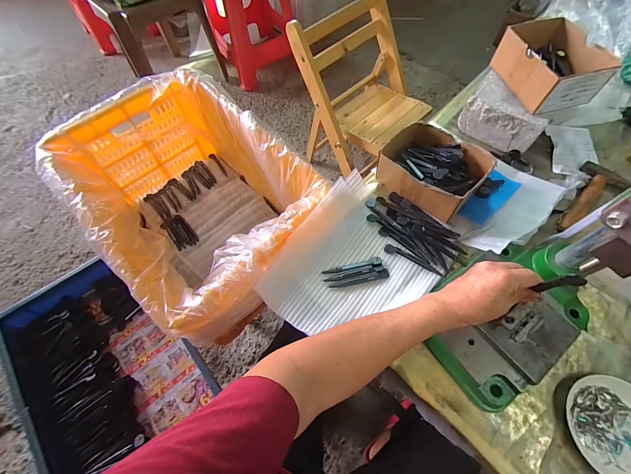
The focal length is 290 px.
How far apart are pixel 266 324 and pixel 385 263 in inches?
24.26

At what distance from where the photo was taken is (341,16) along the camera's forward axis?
0.907m

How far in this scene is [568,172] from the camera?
55.3 centimetres

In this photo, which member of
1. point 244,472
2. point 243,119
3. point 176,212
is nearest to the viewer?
point 244,472

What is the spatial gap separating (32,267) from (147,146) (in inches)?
31.14

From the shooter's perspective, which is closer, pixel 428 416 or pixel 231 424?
pixel 231 424

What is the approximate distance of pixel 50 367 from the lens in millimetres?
596

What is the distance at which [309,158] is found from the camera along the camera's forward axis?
47.98 inches

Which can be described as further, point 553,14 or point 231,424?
point 553,14

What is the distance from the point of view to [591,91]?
50.8 centimetres

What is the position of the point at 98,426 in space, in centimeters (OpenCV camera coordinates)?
(-39.4, 34.4, 53.1)

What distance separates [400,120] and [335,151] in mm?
238

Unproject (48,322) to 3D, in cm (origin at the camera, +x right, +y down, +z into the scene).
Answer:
(-56.8, 18.2, 62.3)

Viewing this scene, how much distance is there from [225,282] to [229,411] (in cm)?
22.5

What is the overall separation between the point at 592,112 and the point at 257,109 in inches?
48.62

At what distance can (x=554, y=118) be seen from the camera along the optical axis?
2.040ft

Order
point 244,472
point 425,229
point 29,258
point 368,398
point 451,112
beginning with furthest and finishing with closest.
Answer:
point 29,258, point 368,398, point 451,112, point 425,229, point 244,472

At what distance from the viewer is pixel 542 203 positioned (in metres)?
0.485

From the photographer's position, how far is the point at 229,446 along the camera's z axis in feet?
0.662

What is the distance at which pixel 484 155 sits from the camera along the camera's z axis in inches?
19.69

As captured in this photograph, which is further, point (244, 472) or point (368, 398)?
point (368, 398)

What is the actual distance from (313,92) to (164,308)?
2.481 ft

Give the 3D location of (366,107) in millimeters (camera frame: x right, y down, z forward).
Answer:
(181, -460, 1041)
